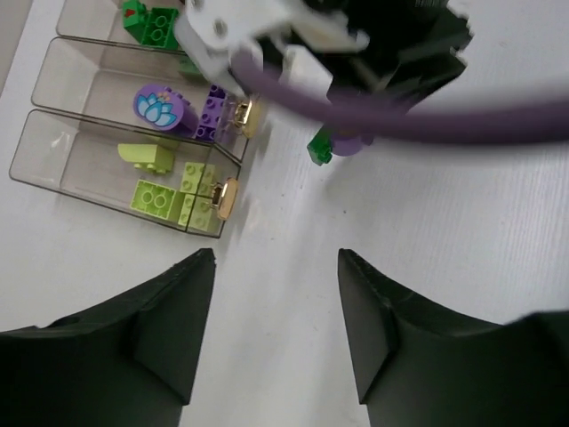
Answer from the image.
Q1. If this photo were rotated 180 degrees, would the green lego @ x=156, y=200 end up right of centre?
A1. yes

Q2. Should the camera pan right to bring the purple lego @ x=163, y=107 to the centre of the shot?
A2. no

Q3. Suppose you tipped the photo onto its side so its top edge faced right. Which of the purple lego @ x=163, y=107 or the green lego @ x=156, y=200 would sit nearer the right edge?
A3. the purple lego

